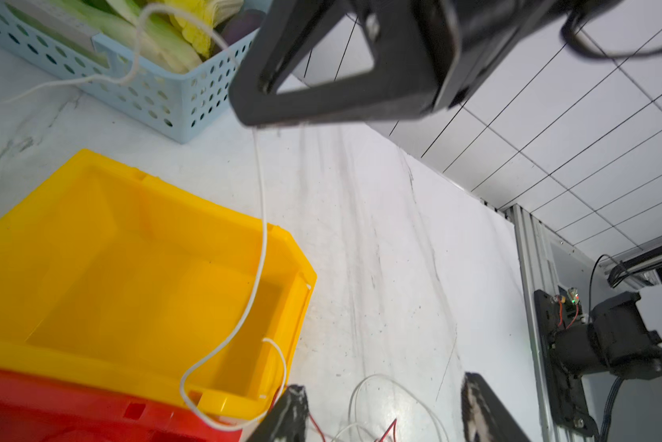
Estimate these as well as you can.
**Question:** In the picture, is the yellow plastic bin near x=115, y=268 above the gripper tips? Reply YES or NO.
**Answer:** YES.

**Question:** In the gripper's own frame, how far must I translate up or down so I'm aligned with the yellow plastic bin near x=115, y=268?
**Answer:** Down: 2.4cm.

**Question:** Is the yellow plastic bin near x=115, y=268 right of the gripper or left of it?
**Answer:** Left.

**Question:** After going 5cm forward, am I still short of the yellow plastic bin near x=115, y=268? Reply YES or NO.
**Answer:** YES.

